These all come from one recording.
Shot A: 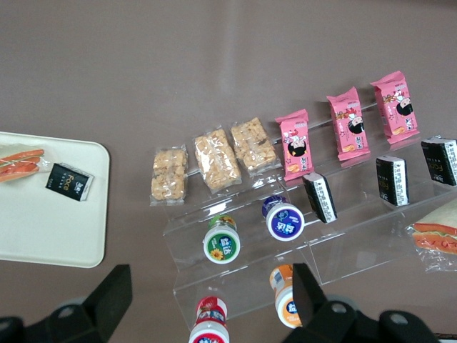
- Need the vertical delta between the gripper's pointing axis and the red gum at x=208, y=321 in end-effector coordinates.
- Down by 17.9cm.
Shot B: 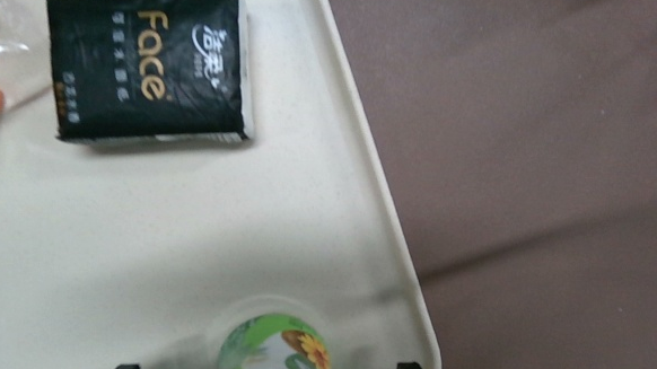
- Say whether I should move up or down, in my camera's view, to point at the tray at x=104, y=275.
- Up.
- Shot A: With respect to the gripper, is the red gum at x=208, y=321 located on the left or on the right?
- Left.
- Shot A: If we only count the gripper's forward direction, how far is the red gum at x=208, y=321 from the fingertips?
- Around 19.8cm.
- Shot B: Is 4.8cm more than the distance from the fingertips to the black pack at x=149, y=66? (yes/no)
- No.
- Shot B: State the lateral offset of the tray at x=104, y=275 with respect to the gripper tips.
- Left by 8.0cm.
